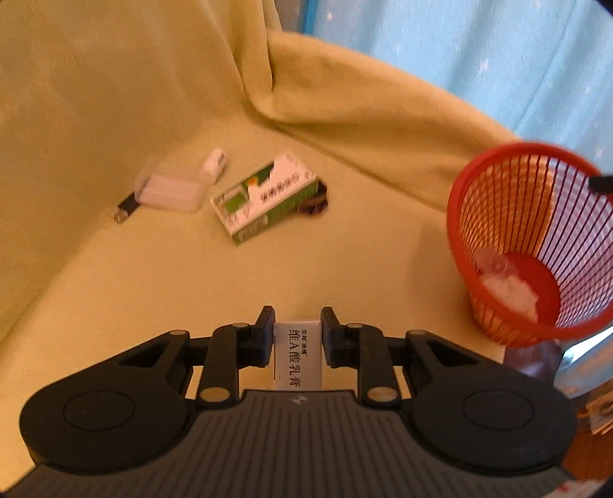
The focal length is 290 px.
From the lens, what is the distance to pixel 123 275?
10.61 inches

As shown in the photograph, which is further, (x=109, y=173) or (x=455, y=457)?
(x=109, y=173)

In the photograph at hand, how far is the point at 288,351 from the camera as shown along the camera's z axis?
0.13 m

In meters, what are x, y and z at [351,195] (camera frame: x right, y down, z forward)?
(0.069, -0.072, 0.401)

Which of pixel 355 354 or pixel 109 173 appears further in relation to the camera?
pixel 109 173

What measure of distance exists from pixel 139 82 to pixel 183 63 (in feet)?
0.23

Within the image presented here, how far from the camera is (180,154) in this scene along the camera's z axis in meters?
0.38

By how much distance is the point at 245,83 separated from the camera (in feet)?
1.32

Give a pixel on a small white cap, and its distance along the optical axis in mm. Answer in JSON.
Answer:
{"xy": [215, 163], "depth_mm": 354}

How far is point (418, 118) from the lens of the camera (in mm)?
344

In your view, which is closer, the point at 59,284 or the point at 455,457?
the point at 455,457

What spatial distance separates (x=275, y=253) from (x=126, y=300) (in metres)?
0.17

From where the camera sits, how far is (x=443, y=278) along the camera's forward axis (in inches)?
13.60

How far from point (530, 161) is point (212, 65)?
41.9 centimetres

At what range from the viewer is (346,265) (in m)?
0.33

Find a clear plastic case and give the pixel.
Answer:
(171, 190)

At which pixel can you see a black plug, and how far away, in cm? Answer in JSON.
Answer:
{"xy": [125, 211], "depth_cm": 30.3}

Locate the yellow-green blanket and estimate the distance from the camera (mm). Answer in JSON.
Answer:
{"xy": [153, 287], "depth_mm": 270}

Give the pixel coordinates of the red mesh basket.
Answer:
[494, 215]

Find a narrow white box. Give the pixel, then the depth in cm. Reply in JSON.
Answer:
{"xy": [298, 354], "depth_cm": 12.7}

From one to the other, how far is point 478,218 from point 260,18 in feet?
1.32

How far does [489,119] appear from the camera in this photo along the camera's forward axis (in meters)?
0.31

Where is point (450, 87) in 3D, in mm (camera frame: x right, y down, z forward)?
(264, -283, 412)
